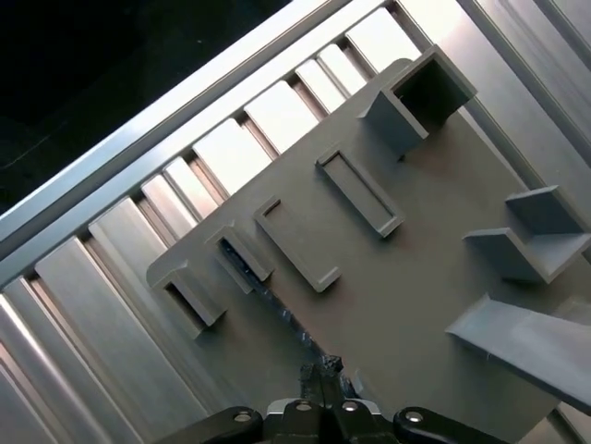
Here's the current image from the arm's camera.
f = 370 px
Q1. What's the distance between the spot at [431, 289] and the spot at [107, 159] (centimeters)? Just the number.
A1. 20.8

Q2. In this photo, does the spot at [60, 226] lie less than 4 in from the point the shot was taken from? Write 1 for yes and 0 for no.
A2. 0

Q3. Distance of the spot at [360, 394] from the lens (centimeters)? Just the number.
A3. 19.5

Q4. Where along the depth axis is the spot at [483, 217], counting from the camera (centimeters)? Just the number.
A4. 21.6

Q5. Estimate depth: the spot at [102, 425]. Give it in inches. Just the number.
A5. 8.4

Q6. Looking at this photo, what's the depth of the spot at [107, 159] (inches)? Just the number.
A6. 8.6

